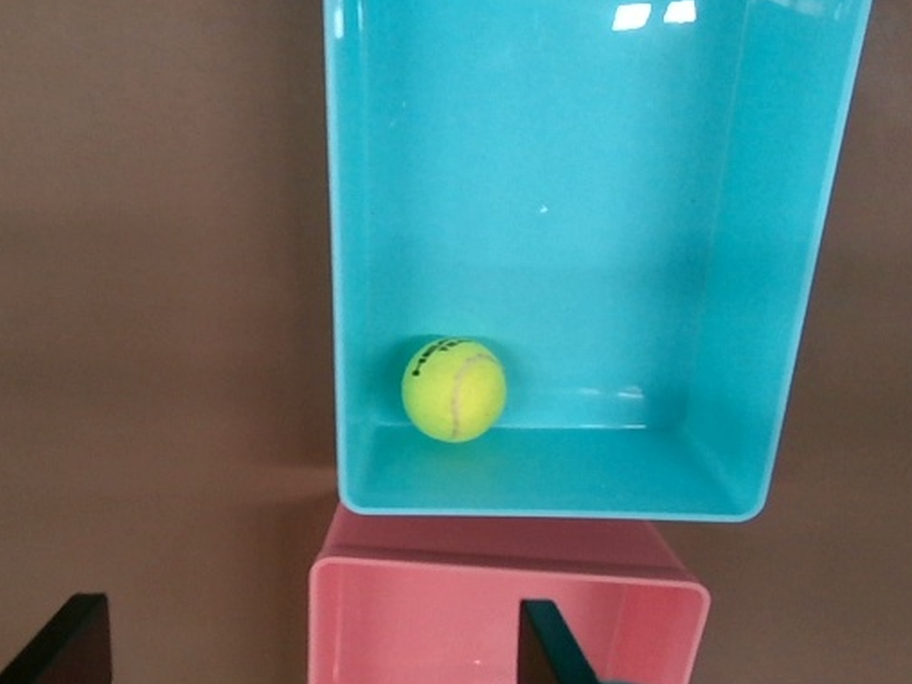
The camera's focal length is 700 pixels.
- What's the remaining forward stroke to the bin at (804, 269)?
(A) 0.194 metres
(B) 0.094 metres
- A
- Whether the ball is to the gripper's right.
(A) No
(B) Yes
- B
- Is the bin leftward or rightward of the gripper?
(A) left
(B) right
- B
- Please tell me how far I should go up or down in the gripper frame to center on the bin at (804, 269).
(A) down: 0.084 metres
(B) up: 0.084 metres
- B
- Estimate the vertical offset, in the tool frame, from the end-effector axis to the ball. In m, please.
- Up: 0.012 metres.
